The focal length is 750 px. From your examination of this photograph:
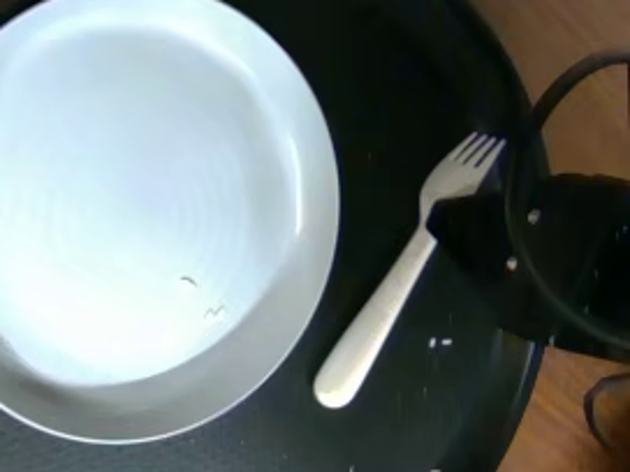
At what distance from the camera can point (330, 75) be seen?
0.364m

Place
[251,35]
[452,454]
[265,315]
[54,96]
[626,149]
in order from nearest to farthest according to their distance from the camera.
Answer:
[54,96] < [251,35] < [265,315] < [452,454] < [626,149]

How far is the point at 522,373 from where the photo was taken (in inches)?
17.90

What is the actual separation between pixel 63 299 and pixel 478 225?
0.182 meters

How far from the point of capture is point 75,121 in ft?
0.957

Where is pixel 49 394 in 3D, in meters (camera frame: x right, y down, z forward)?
(-0.114, 0.068, 0.307)

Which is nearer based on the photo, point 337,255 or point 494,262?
point 494,262

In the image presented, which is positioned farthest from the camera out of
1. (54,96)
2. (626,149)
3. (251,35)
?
(626,149)

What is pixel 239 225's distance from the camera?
1.127 ft

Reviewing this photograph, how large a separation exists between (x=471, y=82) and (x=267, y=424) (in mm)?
197

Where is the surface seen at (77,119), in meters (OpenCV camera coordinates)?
(-0.094, -0.047, 0.292)

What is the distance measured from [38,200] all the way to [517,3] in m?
0.272

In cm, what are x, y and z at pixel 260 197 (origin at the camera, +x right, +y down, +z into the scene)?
(-2.6, -1.7, 34.8)

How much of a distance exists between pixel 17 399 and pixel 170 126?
0.434 ft

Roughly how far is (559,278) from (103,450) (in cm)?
20.6

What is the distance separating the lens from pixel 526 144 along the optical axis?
40.2cm

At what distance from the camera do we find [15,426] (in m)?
0.300

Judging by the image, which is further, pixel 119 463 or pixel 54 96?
pixel 119 463

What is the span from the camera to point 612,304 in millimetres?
314

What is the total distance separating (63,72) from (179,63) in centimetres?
5.1

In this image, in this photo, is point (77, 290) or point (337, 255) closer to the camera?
point (77, 290)

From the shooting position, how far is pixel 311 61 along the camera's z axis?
357 mm

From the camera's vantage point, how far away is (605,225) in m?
0.319
